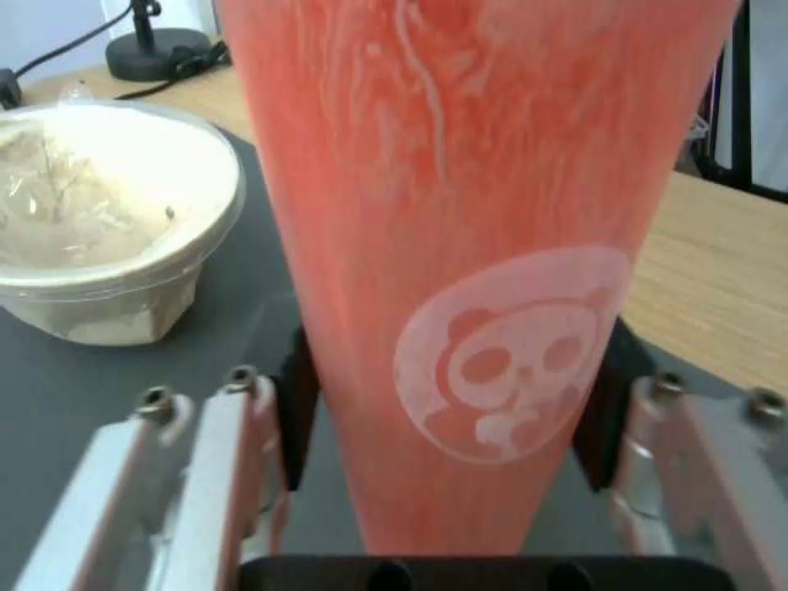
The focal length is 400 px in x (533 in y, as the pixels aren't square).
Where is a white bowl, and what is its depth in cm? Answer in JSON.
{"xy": [119, 202], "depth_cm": 28.0}
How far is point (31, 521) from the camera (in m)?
0.177
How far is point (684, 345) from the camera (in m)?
0.236
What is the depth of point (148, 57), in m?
0.551
